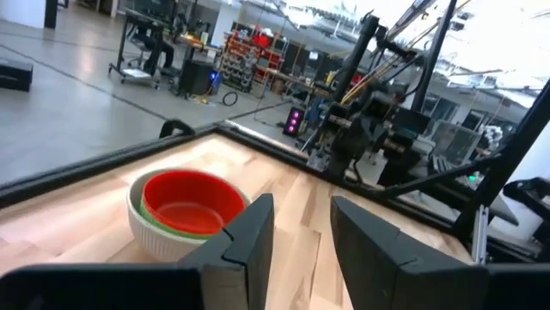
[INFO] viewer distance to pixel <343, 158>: 0.74 m
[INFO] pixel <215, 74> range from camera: 3.72 m
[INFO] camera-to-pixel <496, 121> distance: 3.77 m
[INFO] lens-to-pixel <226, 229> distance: 0.08 m
